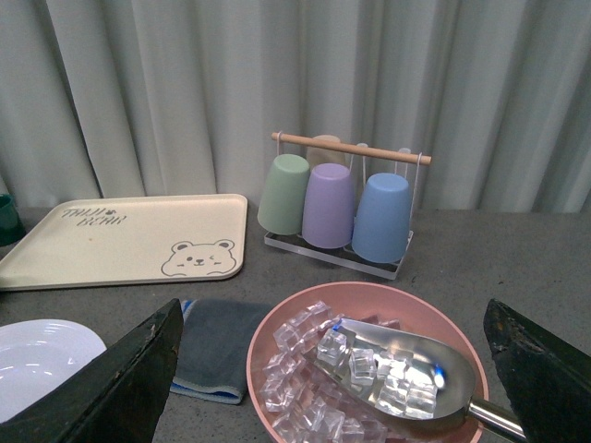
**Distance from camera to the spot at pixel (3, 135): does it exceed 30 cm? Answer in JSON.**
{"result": true}

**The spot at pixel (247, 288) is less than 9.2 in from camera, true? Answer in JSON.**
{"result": false}

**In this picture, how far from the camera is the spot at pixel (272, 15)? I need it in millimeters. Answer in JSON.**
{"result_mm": 572}

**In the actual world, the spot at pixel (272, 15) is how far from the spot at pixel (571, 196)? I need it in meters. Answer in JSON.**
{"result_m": 0.667}

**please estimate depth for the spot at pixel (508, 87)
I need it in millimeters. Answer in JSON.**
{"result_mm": 637}

